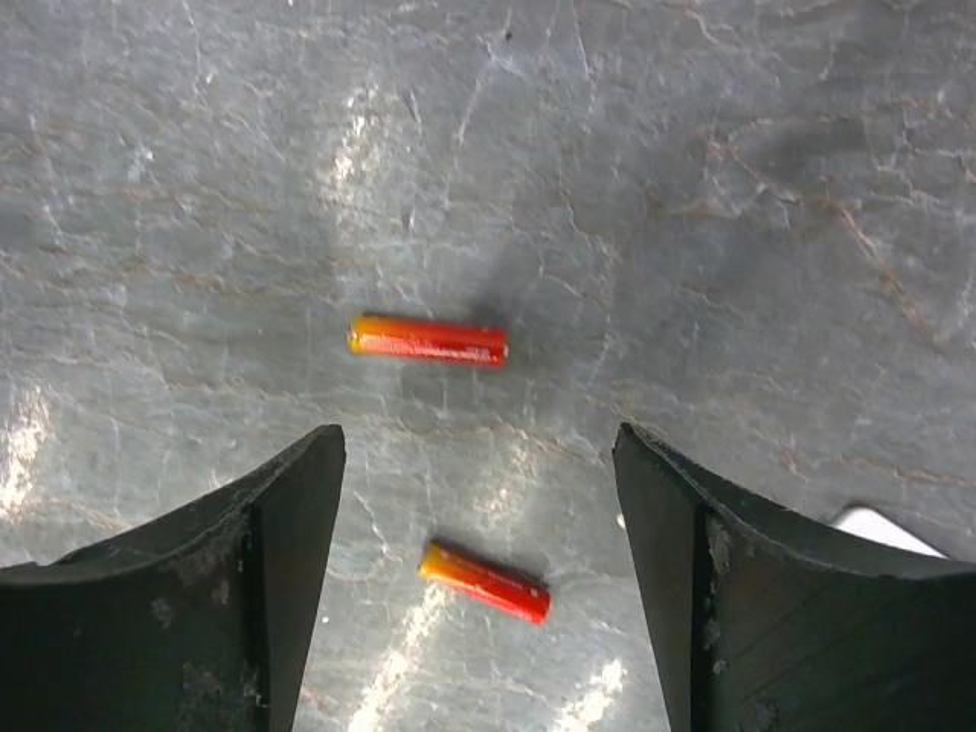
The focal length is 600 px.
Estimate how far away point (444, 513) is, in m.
0.188
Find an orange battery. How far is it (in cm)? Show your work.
Position in the image: (468, 575)
Endpoints: (424, 557), (548, 609)
Span in the image = sqrt((548 - 424)^2 + (609 - 557)^2) = 134 px
Physical span: about 4.2 cm
Depth = focal length * physical span / span in the image = 600 * 4.2 / 134 = 18.8 cm
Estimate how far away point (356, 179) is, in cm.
15.9
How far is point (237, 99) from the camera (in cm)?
15.5
